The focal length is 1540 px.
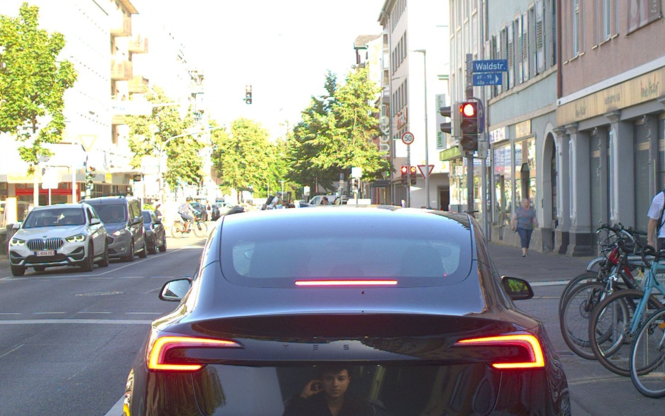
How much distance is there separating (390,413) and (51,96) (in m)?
49.0

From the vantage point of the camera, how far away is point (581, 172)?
3896 cm

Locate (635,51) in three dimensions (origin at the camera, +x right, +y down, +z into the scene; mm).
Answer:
(6320, -3251, 32158)

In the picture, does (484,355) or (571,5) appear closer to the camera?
(484,355)

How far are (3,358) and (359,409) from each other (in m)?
9.80

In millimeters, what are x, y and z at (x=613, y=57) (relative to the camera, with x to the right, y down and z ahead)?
(6293, -3343, 34447)

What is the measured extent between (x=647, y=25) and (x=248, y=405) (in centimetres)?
2597

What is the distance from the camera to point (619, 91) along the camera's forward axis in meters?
33.2

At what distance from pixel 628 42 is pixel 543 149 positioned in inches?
521

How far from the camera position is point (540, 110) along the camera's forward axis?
150 ft

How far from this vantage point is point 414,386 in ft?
18.9

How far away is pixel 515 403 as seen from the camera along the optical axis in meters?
5.68

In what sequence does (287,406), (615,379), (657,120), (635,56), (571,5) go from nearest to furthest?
(287,406) < (615,379) < (657,120) < (635,56) < (571,5)

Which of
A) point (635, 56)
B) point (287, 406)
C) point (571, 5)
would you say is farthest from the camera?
point (571, 5)

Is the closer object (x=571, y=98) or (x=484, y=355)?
(x=484, y=355)

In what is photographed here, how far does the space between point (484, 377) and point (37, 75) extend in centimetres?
4008

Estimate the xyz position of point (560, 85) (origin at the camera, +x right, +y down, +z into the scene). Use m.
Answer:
(6.23, -3.33, 41.95)

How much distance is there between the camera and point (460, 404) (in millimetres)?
5744

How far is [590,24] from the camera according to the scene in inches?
1496

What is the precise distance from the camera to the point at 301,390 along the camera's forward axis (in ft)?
18.9

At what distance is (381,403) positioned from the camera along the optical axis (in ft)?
18.9

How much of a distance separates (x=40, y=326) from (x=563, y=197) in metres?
26.5
